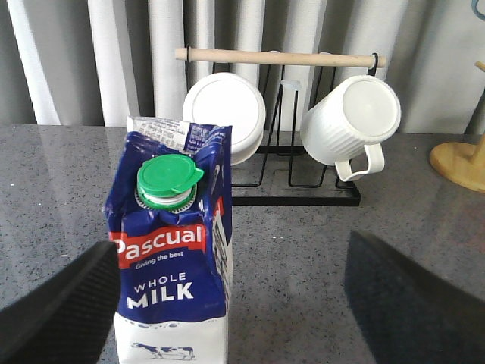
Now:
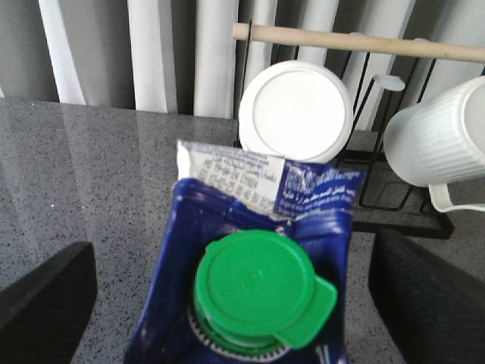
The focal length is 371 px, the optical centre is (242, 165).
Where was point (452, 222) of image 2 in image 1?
[361, 192]
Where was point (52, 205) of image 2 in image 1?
[39, 204]
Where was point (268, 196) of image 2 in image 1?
[180, 142]
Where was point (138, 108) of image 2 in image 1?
[106, 125]
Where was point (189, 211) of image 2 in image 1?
[133, 148]
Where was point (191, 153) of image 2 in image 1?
[134, 120]
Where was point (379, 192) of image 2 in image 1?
[307, 175]
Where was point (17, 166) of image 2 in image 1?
[6, 176]
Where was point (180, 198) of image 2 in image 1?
[128, 141]
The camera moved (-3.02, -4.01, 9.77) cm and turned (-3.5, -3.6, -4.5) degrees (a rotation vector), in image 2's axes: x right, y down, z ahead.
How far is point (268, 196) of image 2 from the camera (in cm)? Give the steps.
In image 1: (180, 142)
Lens distortion: small
With the camera's turn undone = (180, 142) rotated by (3.5, 3.6, 4.5) degrees = (206, 116)
Disparity in y = 116 - 196 = -80 px
Pixels from centre = 116 - 165 = -49 px
Depth = (focal length * move down - pixels from centre * move ahead) / disparity = (371 * (-4.01) - (-49) * 9.77) / (-80) = (-1487.71 - (-478.73)) / (-80) = -1008.98 / (-80) = 12.6 cm
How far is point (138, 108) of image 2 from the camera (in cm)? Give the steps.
In image 1: (106, 125)
Lens distortion: small
With the camera's turn undone = (106, 125) rotated by (3.5, 3.6, 4.5) degrees = (135, 93)
Disparity in y = 93 - 108 = -15 px
Pixels from centre = 93 - 165 = -72 px
Depth = (focal length * move down - pixels from centre * move ahead) / disparity = (371 * (-4.01) - (-72) * 9.77) / (-15) = (-1487.71 - (-703.44)) / (-15) = -784.27 / (-15) = 52.3 cm
